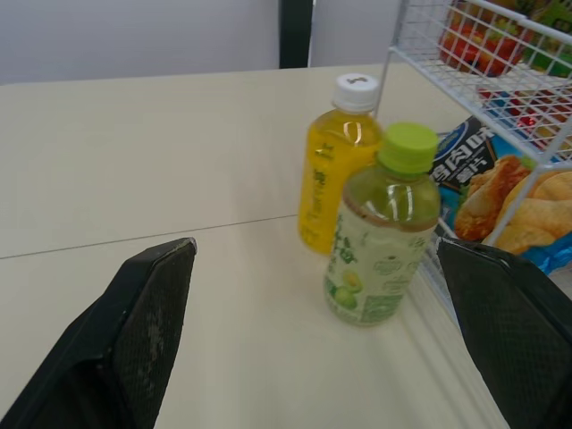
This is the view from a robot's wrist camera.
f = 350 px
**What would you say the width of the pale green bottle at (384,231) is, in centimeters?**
Approximately 5.8 centimetres.

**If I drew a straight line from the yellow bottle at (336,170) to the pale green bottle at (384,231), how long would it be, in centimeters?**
Around 7.3 centimetres, point to point.

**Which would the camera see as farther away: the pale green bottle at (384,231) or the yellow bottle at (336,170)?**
That would be the yellow bottle.

